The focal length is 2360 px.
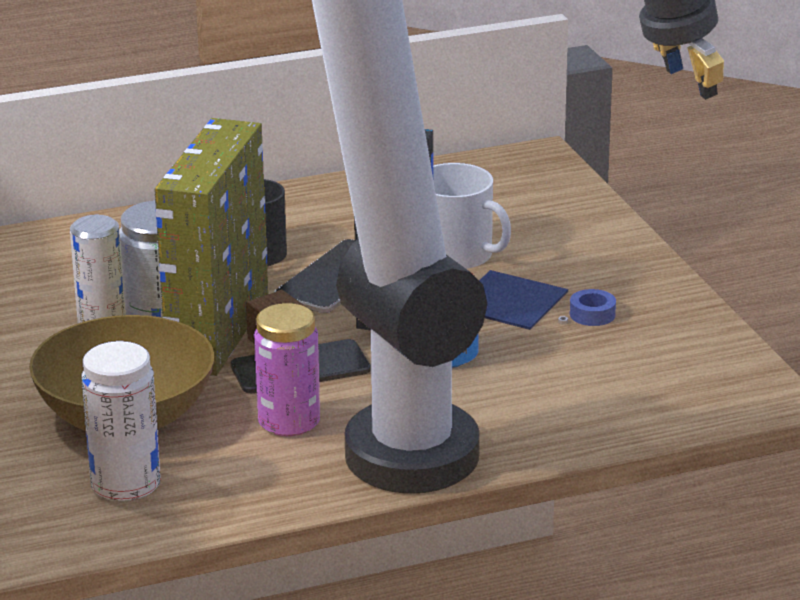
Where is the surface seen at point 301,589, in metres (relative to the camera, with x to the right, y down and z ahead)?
(-0.136, 0.401, 3.270)

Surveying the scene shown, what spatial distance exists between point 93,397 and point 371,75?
1.398ft

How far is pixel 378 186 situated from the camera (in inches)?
85.95

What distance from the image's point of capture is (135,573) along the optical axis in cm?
223.9

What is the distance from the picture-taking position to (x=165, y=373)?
250.6cm

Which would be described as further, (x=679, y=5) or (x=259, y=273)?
(x=259, y=273)

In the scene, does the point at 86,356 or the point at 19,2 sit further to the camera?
the point at 19,2

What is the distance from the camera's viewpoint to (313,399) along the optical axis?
241.6cm

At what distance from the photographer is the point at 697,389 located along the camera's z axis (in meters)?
2.504

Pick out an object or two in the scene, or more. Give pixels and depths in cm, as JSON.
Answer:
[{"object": "jar", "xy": [121, 421], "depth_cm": 227.2}]

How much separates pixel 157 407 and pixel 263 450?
120 millimetres

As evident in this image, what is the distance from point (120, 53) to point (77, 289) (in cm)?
242.7

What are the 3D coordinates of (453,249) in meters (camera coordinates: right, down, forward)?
(0.062, -0.058, 2.731)

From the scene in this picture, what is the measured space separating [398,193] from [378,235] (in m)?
0.052

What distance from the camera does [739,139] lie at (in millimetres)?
4548

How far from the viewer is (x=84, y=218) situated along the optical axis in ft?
8.430

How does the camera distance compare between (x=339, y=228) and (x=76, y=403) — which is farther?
(x=339, y=228)

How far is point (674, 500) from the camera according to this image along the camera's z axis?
136.11 inches
